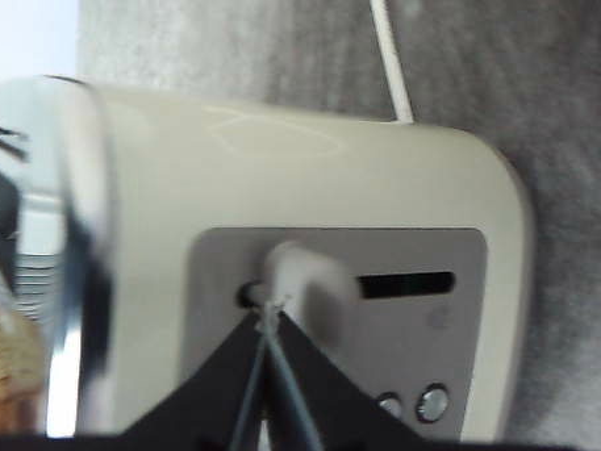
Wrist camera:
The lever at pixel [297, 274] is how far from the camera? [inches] 6.1
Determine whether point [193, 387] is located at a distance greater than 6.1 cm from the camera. yes
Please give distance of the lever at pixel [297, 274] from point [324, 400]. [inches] 2.6
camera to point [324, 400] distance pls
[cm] 9.1
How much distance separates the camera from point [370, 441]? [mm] 78
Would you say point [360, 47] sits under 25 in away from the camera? yes
